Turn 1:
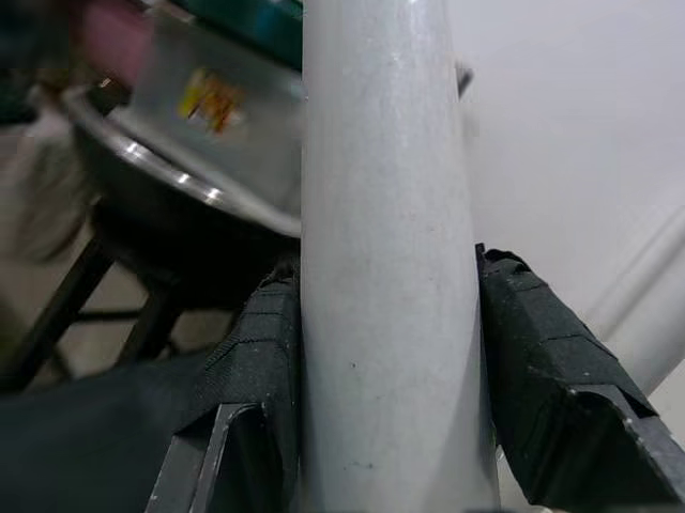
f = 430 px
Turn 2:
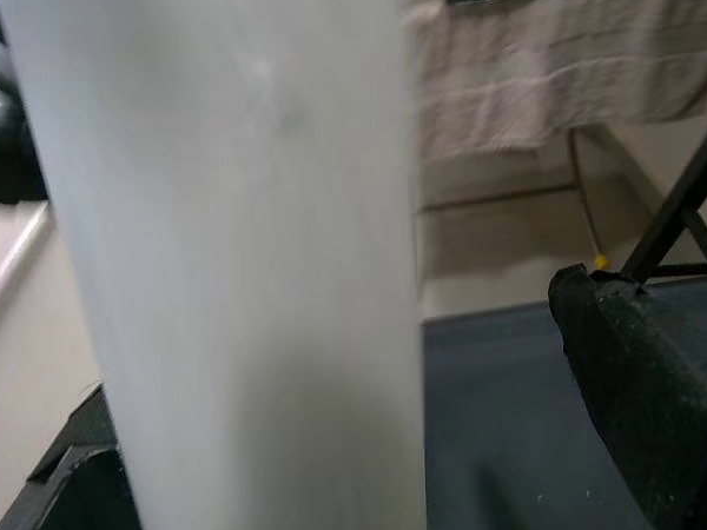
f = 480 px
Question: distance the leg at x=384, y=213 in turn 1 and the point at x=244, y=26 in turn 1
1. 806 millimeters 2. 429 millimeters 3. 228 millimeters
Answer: 2

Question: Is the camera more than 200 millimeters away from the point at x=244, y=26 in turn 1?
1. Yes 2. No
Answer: 1

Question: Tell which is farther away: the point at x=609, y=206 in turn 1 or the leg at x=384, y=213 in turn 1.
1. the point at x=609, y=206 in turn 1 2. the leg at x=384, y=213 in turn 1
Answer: 1

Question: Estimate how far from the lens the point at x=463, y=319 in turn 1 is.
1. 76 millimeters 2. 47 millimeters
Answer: 1

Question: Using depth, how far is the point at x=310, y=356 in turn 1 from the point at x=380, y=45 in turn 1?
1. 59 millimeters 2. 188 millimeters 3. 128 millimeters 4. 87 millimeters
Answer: 1

